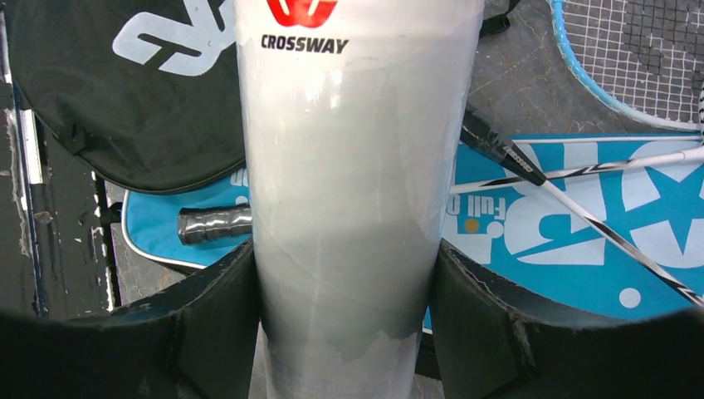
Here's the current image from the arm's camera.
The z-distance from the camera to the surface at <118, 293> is 31 centimeters.
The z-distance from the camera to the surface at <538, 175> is 26 centimeters.
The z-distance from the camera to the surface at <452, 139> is 9 centimeters.
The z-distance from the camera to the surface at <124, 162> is 28 centimeters.
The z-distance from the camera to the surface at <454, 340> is 10 centimeters.
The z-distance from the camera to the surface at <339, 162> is 8 centimeters.
